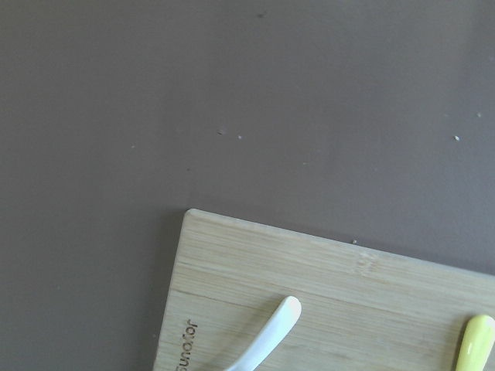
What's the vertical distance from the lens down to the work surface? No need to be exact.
about 28 centimeters
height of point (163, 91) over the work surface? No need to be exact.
about 0 centimeters
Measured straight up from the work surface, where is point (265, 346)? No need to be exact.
about 3 centimeters
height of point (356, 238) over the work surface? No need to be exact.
about 0 centimeters
